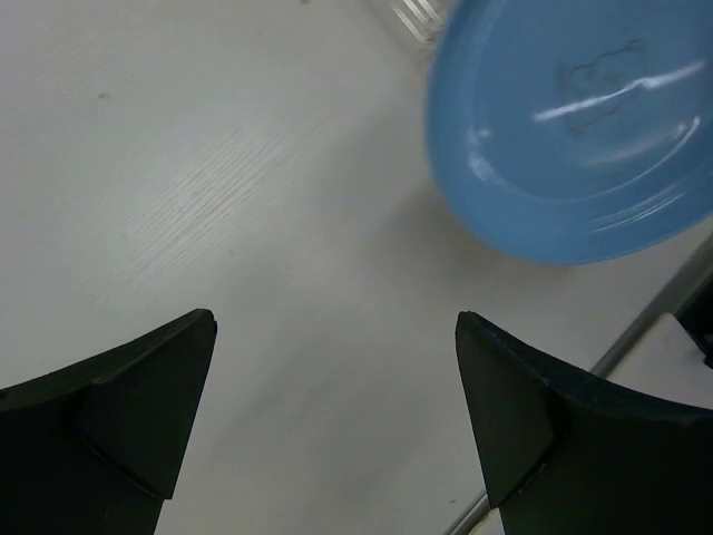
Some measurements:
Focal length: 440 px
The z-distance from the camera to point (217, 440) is 40.3 centimetres.
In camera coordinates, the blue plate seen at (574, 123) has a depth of 22.3 centimetres.
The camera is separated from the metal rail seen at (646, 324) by 48.4 centimetres.
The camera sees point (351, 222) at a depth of 42.3 centimetres.
